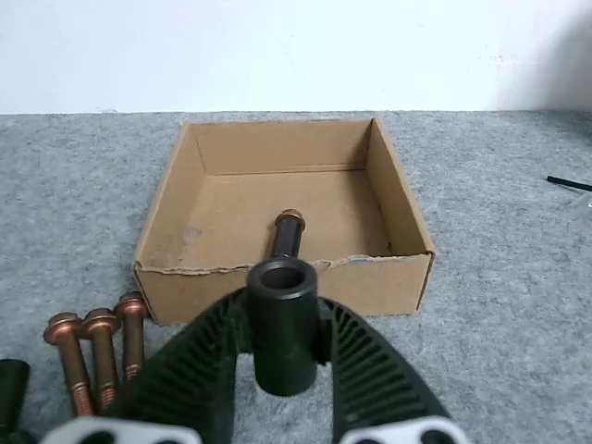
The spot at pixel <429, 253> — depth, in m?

0.217 m

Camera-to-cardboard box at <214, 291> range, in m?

0.221 m

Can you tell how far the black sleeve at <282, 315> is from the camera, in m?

0.109 m

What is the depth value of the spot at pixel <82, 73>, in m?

0.426 m

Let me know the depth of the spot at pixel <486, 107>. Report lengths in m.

0.461 m

